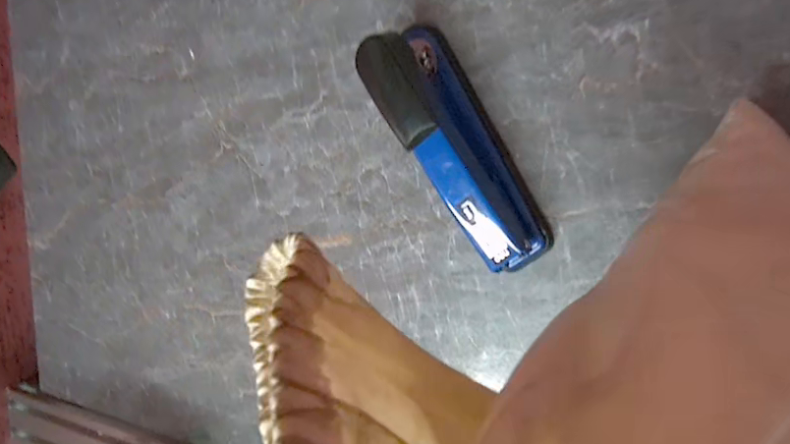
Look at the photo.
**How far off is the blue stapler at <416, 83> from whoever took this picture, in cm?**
37.1 cm

